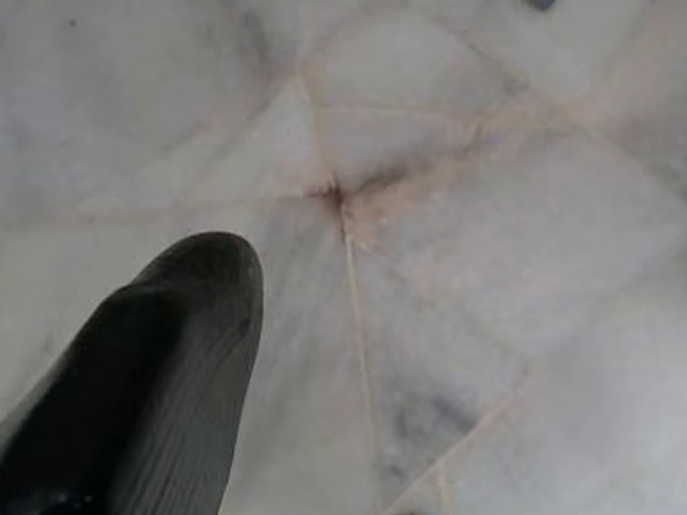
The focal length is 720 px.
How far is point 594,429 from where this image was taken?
25.41 inches

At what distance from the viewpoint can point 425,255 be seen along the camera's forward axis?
2.303ft

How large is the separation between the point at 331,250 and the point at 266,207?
8.3cm

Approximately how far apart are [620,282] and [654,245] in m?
0.051

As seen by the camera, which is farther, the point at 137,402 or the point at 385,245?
the point at 385,245

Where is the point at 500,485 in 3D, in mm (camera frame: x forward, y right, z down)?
(646, 142, 206)

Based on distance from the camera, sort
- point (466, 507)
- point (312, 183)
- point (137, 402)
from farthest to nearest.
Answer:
point (312, 183) → point (466, 507) → point (137, 402)

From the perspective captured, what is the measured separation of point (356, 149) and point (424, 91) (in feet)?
0.311

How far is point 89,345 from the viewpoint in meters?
0.071

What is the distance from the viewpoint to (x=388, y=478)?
0.661m

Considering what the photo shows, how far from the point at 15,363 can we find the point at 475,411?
459 mm

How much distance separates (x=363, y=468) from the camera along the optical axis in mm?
667

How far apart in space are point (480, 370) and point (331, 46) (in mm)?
378

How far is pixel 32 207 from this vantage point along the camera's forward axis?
805mm

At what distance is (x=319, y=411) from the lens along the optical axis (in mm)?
684

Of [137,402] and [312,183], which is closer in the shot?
[137,402]

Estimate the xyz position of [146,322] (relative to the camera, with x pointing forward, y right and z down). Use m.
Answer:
(0.072, -0.019, 0.006)

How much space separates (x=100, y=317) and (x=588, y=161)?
689 mm

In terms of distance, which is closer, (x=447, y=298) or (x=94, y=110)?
(x=447, y=298)

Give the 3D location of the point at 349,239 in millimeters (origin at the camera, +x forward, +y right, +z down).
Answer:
(717, 7, -17)

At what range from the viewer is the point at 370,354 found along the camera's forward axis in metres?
0.689

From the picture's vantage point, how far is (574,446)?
644 mm

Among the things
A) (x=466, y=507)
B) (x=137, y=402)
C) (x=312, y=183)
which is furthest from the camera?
(x=312, y=183)
